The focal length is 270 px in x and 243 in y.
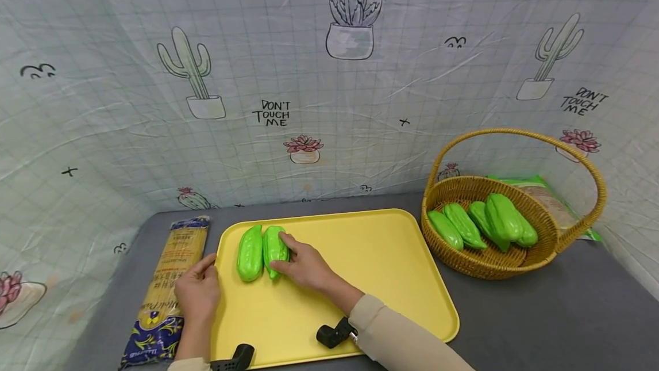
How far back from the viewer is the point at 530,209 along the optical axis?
0.560m

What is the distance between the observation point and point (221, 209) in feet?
2.238

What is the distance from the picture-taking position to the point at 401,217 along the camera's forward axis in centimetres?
59.5

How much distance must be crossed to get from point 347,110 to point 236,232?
379 millimetres

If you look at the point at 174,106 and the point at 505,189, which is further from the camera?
the point at 505,189

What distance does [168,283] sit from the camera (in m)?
0.500

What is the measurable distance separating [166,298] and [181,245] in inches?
4.56

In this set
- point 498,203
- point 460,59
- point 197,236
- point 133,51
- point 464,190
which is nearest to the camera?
point 133,51

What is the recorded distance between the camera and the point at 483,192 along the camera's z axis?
631 mm

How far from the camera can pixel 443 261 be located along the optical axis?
0.525 meters

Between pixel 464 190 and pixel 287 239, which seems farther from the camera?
pixel 464 190

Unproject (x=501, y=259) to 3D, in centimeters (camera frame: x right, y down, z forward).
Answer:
(34.5, 16.4, 52.8)

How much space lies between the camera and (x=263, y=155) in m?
0.598

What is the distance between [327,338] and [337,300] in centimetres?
6.1

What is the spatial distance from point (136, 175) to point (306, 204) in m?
0.372

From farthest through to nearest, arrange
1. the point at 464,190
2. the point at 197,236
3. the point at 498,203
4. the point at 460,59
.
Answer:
1. the point at 464,190
2. the point at 197,236
3. the point at 498,203
4. the point at 460,59

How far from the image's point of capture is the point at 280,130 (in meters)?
0.556

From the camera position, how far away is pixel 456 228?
0.542 meters

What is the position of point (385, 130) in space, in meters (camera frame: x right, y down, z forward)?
(0.120, -0.131, 0.574)

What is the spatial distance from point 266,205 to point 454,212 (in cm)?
45.1

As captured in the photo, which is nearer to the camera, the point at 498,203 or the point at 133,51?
the point at 133,51

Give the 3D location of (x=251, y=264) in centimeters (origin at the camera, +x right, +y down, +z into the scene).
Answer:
(-14.4, 16.0, 50.3)

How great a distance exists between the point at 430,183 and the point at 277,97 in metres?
0.356
